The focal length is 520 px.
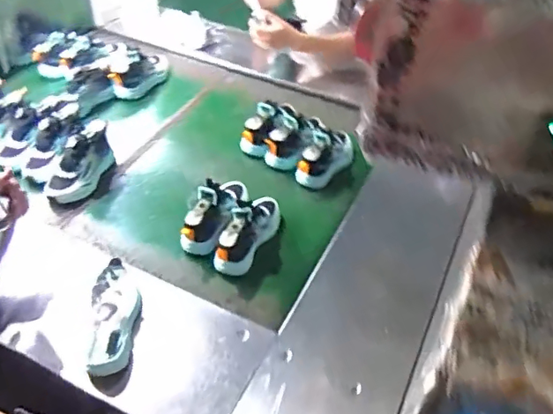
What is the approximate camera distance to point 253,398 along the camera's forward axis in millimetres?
868

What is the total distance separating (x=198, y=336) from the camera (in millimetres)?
953

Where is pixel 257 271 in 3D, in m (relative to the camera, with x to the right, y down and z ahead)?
(-0.038, 0.136, 1.094)

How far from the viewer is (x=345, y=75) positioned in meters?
1.663

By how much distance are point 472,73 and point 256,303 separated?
58.5 centimetres

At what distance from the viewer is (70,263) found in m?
1.085

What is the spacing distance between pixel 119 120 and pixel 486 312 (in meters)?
1.190

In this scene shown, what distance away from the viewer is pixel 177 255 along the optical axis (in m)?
1.126

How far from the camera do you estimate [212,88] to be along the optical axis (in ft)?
5.265

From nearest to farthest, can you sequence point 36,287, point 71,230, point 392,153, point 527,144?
point 527,144 < point 392,153 < point 36,287 < point 71,230

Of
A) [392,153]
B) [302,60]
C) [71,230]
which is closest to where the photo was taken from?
[392,153]

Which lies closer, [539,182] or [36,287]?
[539,182]

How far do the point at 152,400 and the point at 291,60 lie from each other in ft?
4.000

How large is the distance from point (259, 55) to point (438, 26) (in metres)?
1.058

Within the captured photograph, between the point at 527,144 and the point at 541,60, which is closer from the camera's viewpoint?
the point at 527,144

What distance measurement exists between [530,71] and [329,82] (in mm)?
909

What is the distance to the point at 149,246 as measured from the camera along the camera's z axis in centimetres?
114.4

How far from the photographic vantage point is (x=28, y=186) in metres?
1.231

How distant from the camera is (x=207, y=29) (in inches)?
66.91

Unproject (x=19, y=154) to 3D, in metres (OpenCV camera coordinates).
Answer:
(-0.620, -0.128, 1.268)

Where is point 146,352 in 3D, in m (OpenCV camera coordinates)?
(-0.227, 0.256, 0.921)

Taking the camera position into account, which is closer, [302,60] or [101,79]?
[101,79]

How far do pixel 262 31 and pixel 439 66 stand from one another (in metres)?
0.789
